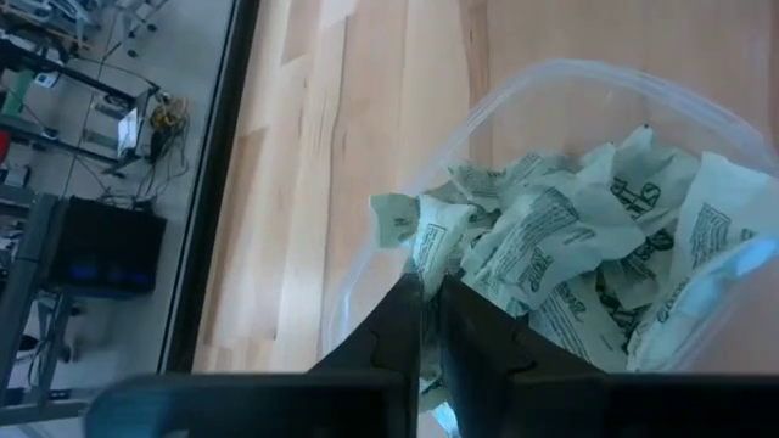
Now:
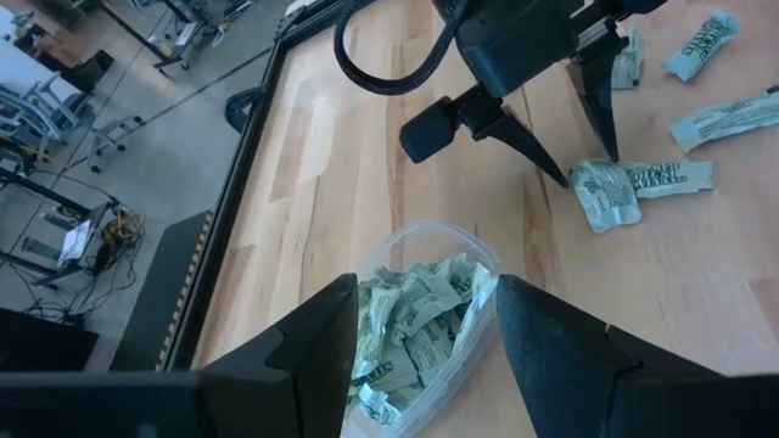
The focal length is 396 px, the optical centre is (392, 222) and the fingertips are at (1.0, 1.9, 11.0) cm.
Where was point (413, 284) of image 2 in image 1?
[538, 202]
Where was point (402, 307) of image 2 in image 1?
[515, 250]
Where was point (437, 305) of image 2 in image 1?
[593, 247]
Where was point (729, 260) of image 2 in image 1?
out of view
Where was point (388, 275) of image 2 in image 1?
[476, 179]
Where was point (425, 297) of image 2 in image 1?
[568, 230]
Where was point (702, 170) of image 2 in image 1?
out of view
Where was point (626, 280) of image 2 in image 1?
out of view
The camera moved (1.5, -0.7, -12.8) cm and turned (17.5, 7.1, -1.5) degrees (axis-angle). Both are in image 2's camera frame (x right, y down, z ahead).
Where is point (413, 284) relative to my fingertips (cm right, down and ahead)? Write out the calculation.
Match in image 1: (538, 202)
Lens distortion: small
With the camera's turn undone = (538, 202) rotated by (-17.5, -7.1, 1.5) degrees = (487, 327)
Parallax in x = 487 - 413 = 74 px
Pixels from centre = 487 - 392 = 95 px
Depth = (focal length · move right - pixels from centre · move ahead) / parallax = (396 · 1.5 - 95 · (-12.8)) / 74 = (594 - (-1216)) / 74 = 1810 / 74 = 24.5 cm
Right of the camera = (x - centre x) · depth / focal length = (413 - 392) · 24.5 / 396 = 1.3 cm
Down from the camera = (y - centre y) · depth / focal length = (284 - 222) · 24.5 / 396 = 3.8 cm
From the fingertips = (right, down, depth) - fingertips = (1.3, 3.8, 24.5) - (1.0, 1.9, 11.0) = (0.3, 1.9, 13.5) cm
If I closed now, would that point be between the fingertips? no
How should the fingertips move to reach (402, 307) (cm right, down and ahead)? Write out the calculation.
Match in image 1: (515, 250)
Lens distortion: small
With the camera's turn undone = (515, 250) rotated by (-17.5, -7.1, 1.5) degrees = (467, 378)
Parallax in y = 378 - 307 = 71 px
Pixels from centre = 378 - 222 = 156 px
Depth = (focal length · move down - pixels from centre · move ahead) / parallax = (396 · (-0.7) - 156 · (-12.8)) / 71 = (-277.2 - (-1996.8)) / 71 = 1719.6 / 71 = 24.2 cm
Right of the camera = (x - centre x) · depth / focal length = (402 - 392) · 24.2 / 396 = 0.6 cm
Down from the camera = (y - centre y) · depth / focal length = (307 - 222) · 24.2 / 396 = 5.2 cm
From the fingertips = (right, down, depth) - fingertips = (0.6, 5.2, 24.2) - (1.0, 1.9, 11.0) = (-0.4, 3.3, 13.2) cm
If I closed now, would that point be between the fingertips? no
